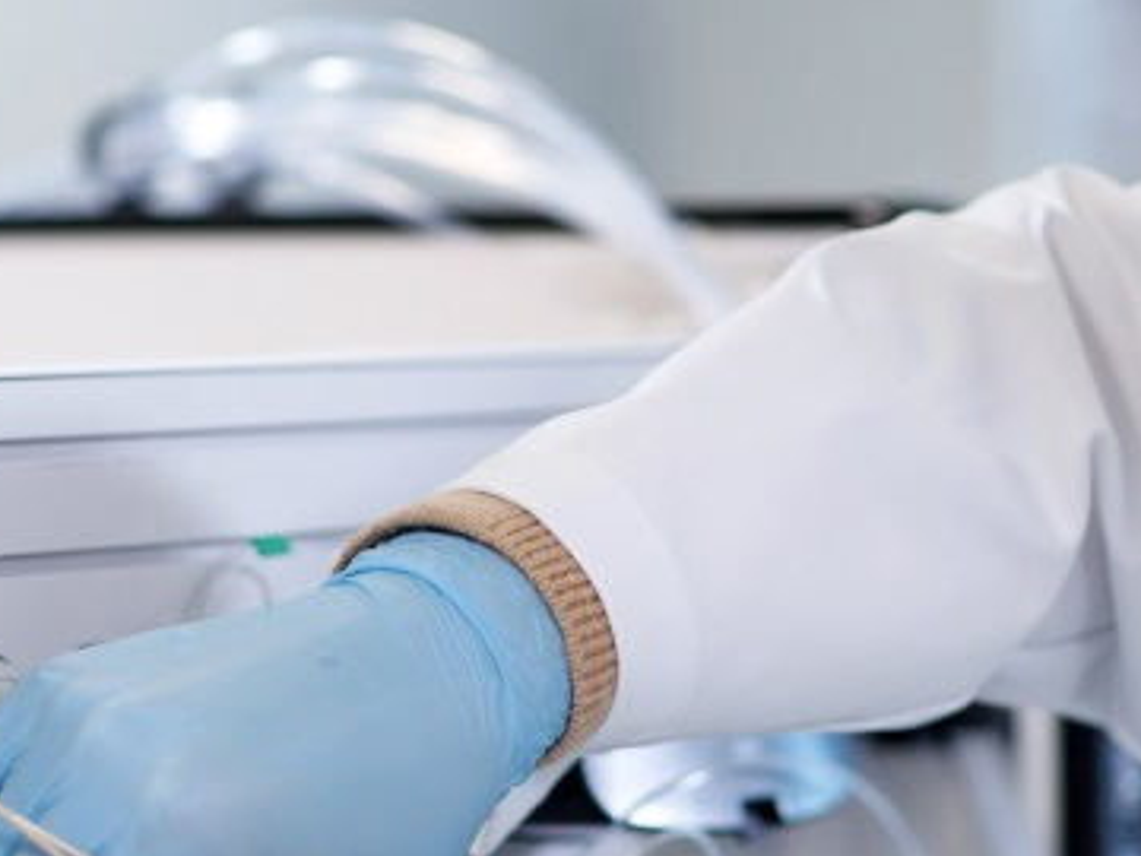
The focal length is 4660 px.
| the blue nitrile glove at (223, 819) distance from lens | 101 cm |
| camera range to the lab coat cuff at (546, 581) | 109 cm |
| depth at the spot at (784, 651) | 116 cm |
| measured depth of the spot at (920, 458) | 118 cm |
